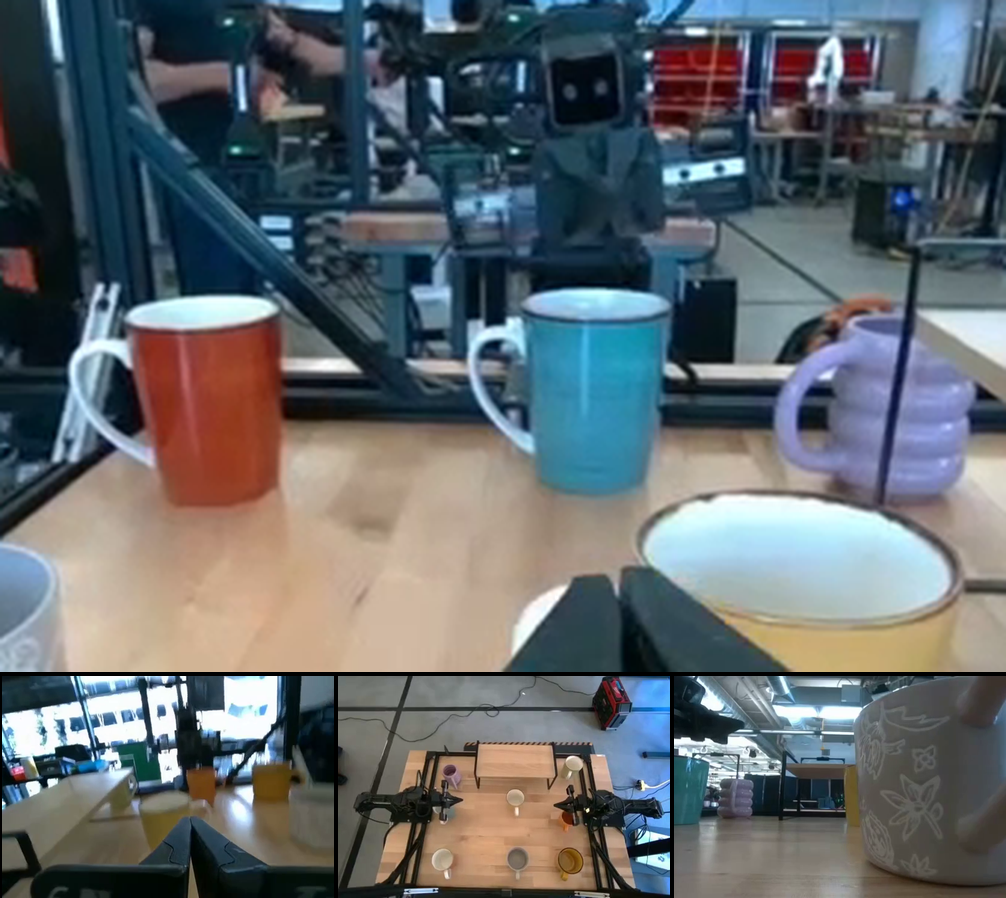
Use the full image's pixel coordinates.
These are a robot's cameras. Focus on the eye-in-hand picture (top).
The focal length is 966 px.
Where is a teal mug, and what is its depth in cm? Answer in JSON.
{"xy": [596, 384], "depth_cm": 59.3}
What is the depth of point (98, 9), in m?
0.672
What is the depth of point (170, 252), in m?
0.755
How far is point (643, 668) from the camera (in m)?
0.087
